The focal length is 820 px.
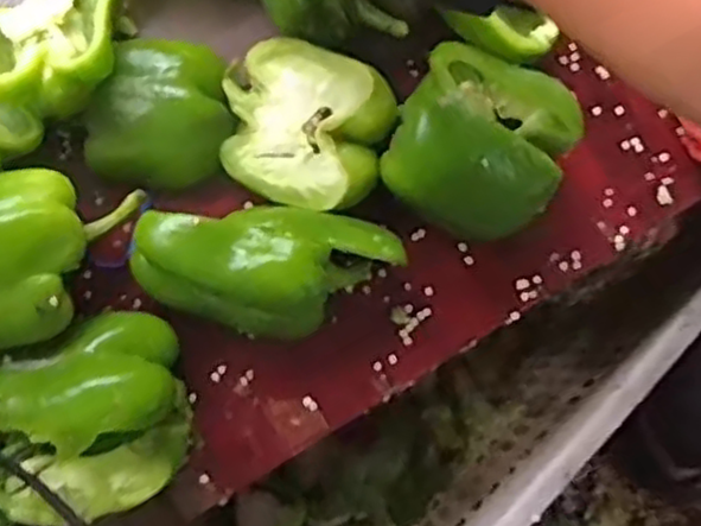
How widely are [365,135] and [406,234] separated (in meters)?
0.067

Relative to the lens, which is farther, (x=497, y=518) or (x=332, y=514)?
(x=332, y=514)

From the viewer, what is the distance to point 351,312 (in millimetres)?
474

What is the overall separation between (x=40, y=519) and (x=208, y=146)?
207mm

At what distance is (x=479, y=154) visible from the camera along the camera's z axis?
0.421 metres

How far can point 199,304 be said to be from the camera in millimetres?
421

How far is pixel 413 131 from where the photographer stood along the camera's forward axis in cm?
42.3

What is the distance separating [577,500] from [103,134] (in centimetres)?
61.4

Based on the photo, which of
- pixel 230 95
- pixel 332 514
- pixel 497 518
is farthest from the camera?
pixel 332 514

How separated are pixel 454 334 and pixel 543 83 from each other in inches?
5.73

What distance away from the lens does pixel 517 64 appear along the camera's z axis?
0.448 m

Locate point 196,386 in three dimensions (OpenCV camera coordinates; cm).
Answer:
(-8.7, 6.7, 45.7)

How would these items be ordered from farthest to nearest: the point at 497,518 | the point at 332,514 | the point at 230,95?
the point at 332,514 → the point at 497,518 → the point at 230,95

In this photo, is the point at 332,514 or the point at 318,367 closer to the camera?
the point at 318,367

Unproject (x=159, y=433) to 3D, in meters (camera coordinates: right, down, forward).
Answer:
(-0.099, 0.086, 0.420)

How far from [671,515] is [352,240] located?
22.81 inches

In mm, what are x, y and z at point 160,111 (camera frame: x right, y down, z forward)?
(-105, -83, 433)

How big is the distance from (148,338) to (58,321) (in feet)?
0.156

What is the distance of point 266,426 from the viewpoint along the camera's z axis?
0.461 metres

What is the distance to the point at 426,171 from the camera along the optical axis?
0.426 metres

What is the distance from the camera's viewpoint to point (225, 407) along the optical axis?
0.458m

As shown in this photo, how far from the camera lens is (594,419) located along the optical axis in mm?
547
